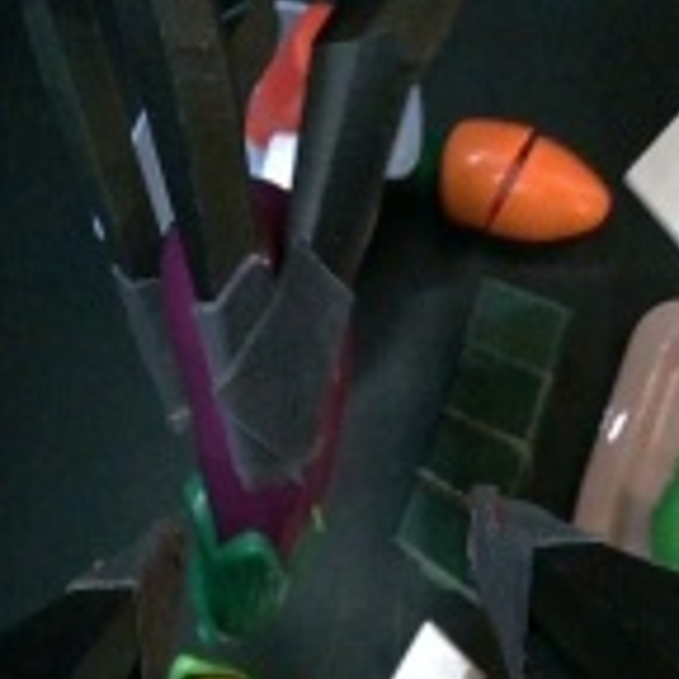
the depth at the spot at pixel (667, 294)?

Depth: 0.368 metres.

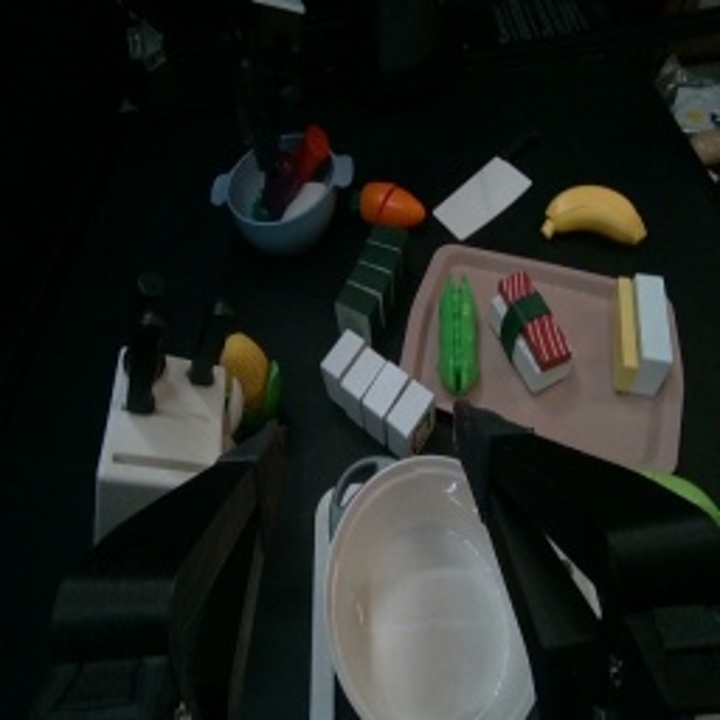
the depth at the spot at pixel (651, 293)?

Depth: 0.395 metres.

